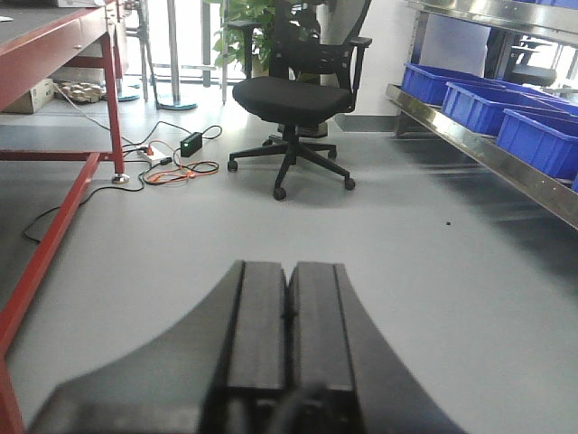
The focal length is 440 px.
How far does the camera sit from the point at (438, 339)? I'd estimate 135.6 centimetres.
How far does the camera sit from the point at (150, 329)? I'd estimate 130.3 centimetres.
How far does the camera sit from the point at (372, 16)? I'd estimate 264.0 centimetres.
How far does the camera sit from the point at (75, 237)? I'd estimate 168.1 centimetres.
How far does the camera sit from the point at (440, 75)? I'd estimate 254.1 centimetres.
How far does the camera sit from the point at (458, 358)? I'd estimate 129.9 centimetres.
